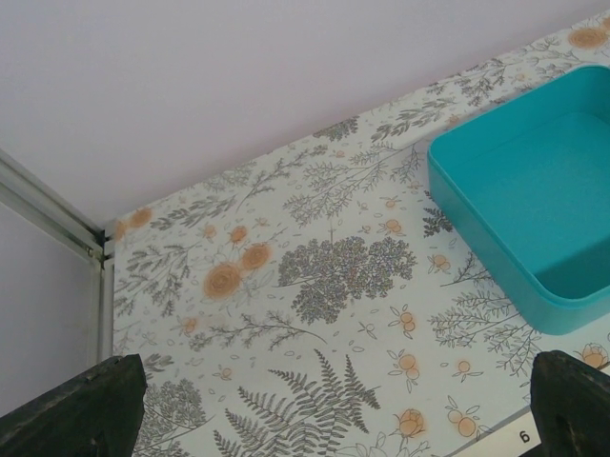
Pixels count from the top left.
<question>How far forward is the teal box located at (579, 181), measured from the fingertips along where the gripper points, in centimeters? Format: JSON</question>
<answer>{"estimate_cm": 28.6}</answer>
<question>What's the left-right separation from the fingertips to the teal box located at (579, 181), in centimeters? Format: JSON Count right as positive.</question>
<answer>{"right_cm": 22.3}</answer>
